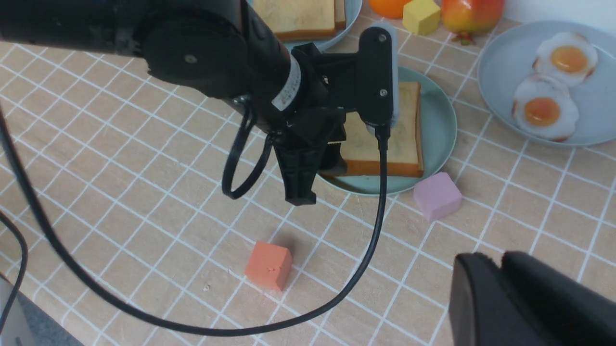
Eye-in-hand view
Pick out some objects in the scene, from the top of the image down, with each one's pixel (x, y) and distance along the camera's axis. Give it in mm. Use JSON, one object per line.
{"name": "fried egg", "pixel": [569, 57], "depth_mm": 539}
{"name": "gray plate", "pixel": [504, 63], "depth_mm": 556}
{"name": "fried egg", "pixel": [543, 107], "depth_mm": 508}
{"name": "green plate", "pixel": [438, 119], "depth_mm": 524}
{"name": "bread slice", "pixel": [360, 151], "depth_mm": 468}
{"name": "pink cube", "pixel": [437, 196], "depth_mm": 447}
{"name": "orange cube", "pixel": [269, 265], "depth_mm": 433}

